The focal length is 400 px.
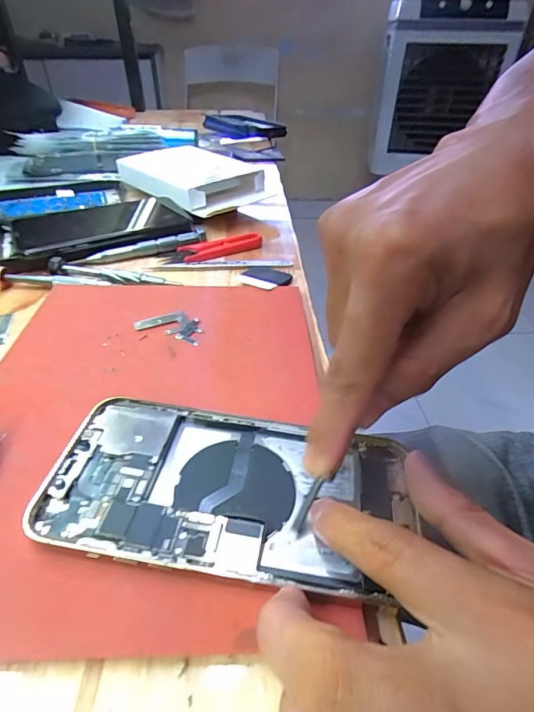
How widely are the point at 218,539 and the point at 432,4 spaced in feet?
5.59

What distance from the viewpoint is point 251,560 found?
157 mm

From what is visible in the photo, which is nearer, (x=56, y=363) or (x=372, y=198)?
(x=372, y=198)

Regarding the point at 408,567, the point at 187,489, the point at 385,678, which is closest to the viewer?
the point at 385,678

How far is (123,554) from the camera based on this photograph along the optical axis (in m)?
0.16

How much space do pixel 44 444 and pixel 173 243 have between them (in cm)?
23.4

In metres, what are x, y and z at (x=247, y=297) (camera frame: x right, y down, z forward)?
(-0.015, -0.046, 0.319)

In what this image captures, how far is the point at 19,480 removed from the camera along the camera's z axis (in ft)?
0.61

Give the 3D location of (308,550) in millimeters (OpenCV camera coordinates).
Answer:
(17, 80, 165)

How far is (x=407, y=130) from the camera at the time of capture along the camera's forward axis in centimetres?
156.4

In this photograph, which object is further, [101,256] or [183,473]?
[101,256]

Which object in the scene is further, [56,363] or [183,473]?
[56,363]

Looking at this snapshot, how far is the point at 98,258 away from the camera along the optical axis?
360 mm

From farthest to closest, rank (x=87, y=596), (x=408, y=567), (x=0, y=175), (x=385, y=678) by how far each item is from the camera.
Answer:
(x=0, y=175), (x=87, y=596), (x=408, y=567), (x=385, y=678)

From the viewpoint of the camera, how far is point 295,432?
0.21 m

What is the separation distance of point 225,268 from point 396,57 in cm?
149.3

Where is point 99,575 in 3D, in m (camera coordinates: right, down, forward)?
(-0.064, 0.085, 0.155)

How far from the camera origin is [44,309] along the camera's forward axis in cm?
29.5

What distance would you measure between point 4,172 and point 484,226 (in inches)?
21.31

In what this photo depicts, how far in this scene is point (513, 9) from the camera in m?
1.29

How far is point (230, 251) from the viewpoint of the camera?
38.7 centimetres

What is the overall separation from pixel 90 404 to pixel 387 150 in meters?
1.76

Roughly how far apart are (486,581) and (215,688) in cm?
9.6
